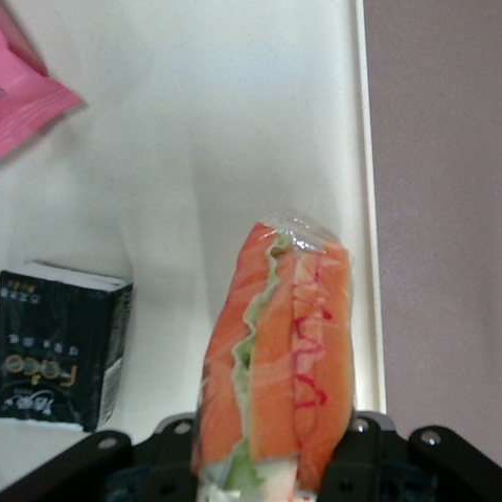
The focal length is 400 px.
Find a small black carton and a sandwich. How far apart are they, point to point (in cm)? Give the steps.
Small black carton: pixel (55, 350), depth ≈ 18.1 cm
Sandwich: pixel (280, 361), depth ≈ 11.2 cm
Gap across the image ≈ 10.8 cm
Depth gap = 18.1 - 11.2 = 6.9 cm
Distance = √(gap across the image² + depth gap²) = √(10.8² + 6.9²) = 12.8 cm
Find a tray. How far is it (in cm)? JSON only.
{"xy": [233, 126], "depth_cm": 19.7}
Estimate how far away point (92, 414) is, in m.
0.187
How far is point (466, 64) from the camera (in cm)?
19.6
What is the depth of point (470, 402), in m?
0.218
